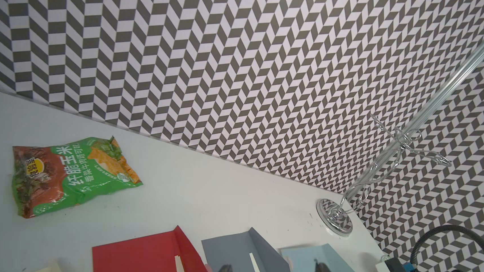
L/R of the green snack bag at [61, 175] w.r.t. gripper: left
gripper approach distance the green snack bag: 0.179 m
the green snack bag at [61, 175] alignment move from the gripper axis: 0.300 m to the left and 0.057 m down
